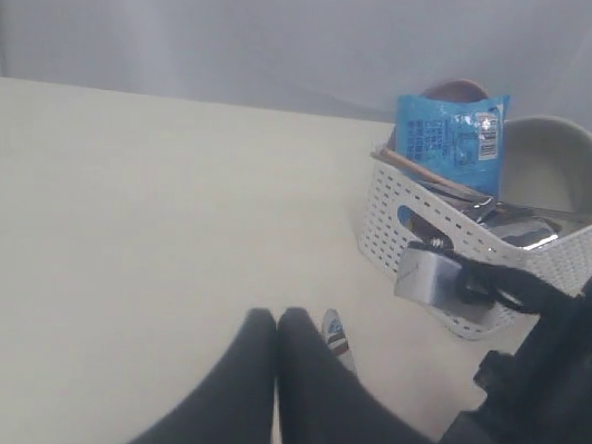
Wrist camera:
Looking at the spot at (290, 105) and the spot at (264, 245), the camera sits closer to the spot at (264, 245).
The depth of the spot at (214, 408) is 75mm.
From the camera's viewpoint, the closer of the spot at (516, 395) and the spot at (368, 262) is the spot at (516, 395).
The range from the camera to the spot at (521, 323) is 451mm.
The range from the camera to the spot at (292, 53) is 704mm.
